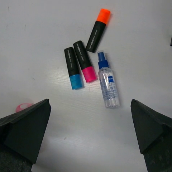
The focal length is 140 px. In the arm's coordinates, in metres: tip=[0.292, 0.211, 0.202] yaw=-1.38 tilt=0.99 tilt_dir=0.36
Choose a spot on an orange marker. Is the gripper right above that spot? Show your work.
Orange marker: at (98, 30)
Spot straight below the gripper: (112, 100)
Offset right in the image ≈ -0.032 m
Offset up in the image ≈ 0.164 m
Image right, in the arm's axes = (cos(yaw), sin(yaw)) = (cos(-1.38), sin(-1.38)) = (0.190, -0.982)
Image up, in the arm's axes = (-sin(yaw), cos(yaw)) = (0.982, 0.190)
Move = offset right × image right + offset up × image up = -0.032 × (0.190, -0.982) + 0.164 × (0.982, 0.190) = (0.155, 0.063) m
New position = tip + move = (0.292, 0.211) + (0.155, 0.063) = (0.447, 0.274) m
Length of the move = √(0.155² + 0.063²) = 0.167 m
Lined up (within 0.02 m)? 0.167 ≥ 0.02, so no
